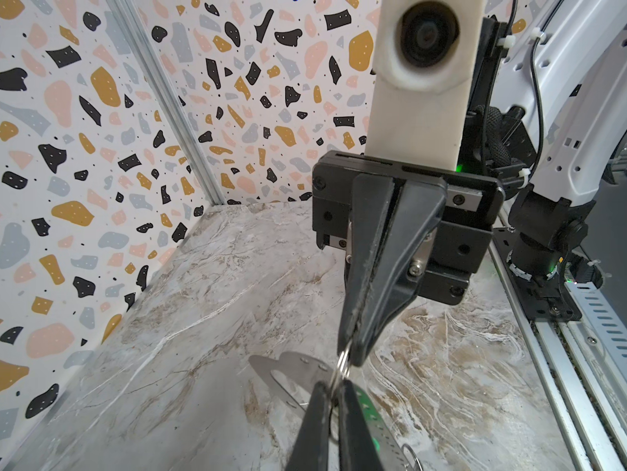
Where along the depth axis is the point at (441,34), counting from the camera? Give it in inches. 3.7 in.
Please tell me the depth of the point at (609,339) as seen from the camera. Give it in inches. 12.9 in.
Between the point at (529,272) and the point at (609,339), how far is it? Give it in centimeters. 12.1 cm.
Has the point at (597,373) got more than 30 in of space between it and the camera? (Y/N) N.
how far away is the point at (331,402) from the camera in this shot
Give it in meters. 0.087 m.
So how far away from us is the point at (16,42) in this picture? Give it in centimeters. 45.8 cm.
